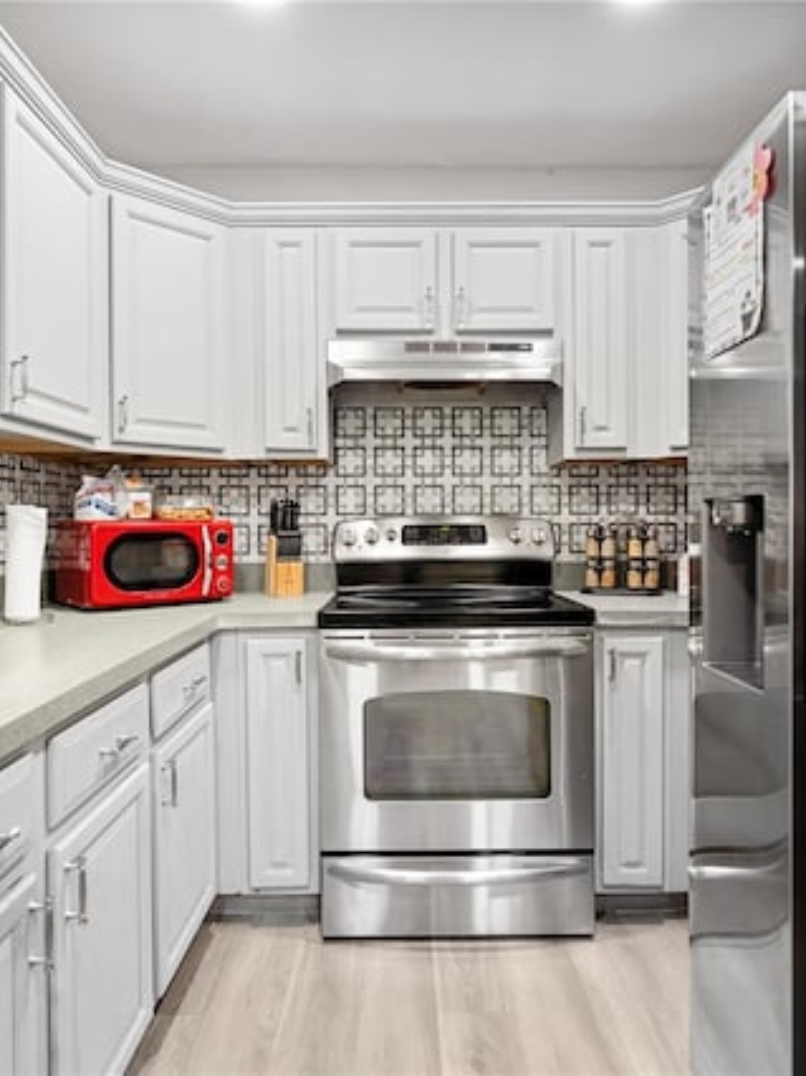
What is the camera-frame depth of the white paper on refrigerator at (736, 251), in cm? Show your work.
Edge pixels: (740, 150), (730, 350)
Physical size parallel to the image plane ≈ 30.6 cm
Apparent size = √((740 − 730)² + (350 − 150)²) = 200 px
Focal length ≈ 880 px
Depth = focal length × physical size / apparent size = 880 × 30.6 / 200 = 134.6 cm
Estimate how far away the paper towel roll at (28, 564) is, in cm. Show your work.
Edge pixels: (26, 504), (23, 623)
Physical size parallel to the image plane ≈ 29.2 cm
Apparent size = √((26 − 23)² + (623 − 504)²) = 119 px
Depth = focal length × physical size / apparent size = 880 × 29.2 / 119 = 215.9 cm
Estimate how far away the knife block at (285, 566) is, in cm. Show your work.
Edge pixels: (286, 534), (286, 598)
Physical size parallel to the image plane ≈ 22.3 cm
Apparent size = 598 − 534 = 64 px
Depth = focal length × physical size / apparent size = 880 × 22.3 / 64 = 306.6 cm
